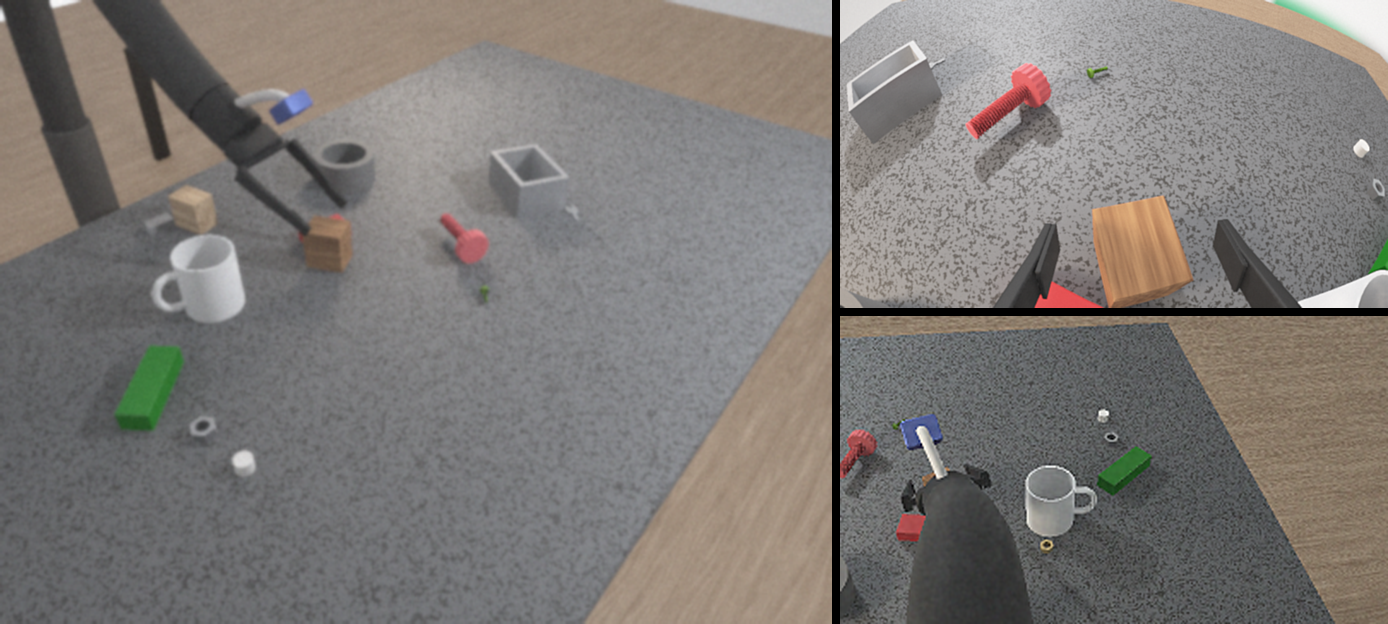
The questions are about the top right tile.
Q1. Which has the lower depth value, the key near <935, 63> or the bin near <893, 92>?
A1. the bin

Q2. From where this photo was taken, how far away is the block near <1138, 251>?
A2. approx. 14.0 centimetres

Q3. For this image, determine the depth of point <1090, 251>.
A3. approx. 20.0 centimetres

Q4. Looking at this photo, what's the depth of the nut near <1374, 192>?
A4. approx. 23.1 centimetres

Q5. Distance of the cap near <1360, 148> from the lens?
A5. approx. 27.1 centimetres

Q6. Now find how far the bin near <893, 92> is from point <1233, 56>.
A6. approx. 48.3 centimetres

